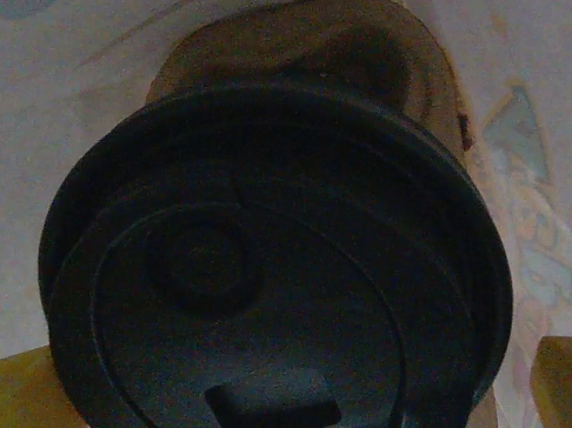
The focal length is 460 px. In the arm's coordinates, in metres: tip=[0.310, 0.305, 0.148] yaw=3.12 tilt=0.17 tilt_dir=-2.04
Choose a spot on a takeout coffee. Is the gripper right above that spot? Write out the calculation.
Takeout coffee: pixel (274, 296)
Going straight down, the gripper lands at: (311, 366)
Offset right in the picture ≈ -0.006 m
Offset up in the picture ≈ 0.022 m
Picture right, in the arm's axes = (cos(yaw), sin(yaw)) = (cos(3.12), sin(3.12)) = (-1.000, 0.022)
Picture up, in the arm's axes = (-sin(yaw), cos(yaw)) = (-0.022, -1.000)
Move = offset right × picture right + offset up × picture up = -0.006 × (-1.000, 0.022) + 0.022 × (-0.022, -1.000) = (0.006, -0.022) m
Target = tip + move = (0.310, 0.305) + (0.006, -0.022) = (0.316, 0.283) m
Length of the move = √(0.006² + (-0.022)²) = 0.023 m
Lined up (within 0.02 m)? 0.023 ≥ 0.02, so no
